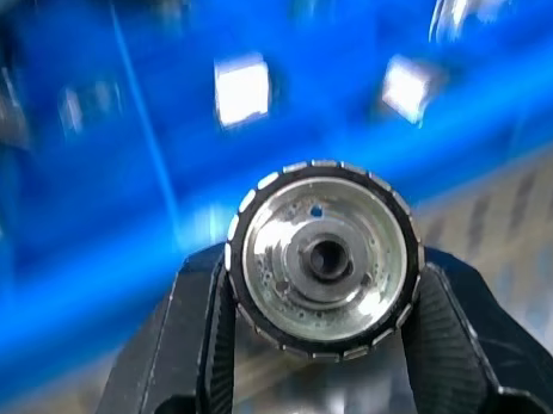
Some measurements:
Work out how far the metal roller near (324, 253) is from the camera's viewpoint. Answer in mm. 84
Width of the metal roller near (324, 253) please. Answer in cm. 3.5
